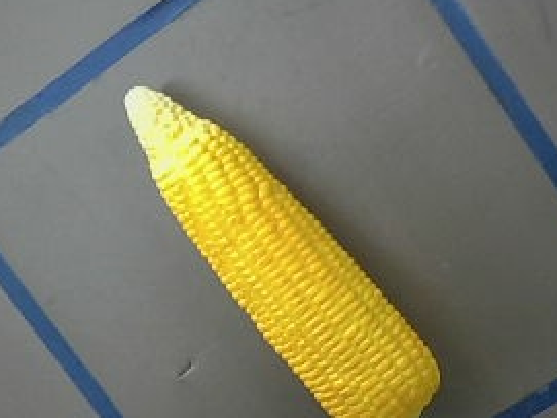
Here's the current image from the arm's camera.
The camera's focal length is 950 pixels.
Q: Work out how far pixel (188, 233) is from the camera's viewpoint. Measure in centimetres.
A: Somewhere near 40.7 cm.
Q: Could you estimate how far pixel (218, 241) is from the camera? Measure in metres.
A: 0.394 m, roughly.
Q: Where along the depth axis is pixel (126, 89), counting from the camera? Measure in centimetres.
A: Around 43.1 cm.
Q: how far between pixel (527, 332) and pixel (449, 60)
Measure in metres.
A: About 0.127 m.
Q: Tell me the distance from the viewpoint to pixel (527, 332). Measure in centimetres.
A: Roughly 42.5 cm.
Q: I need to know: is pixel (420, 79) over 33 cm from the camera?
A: yep
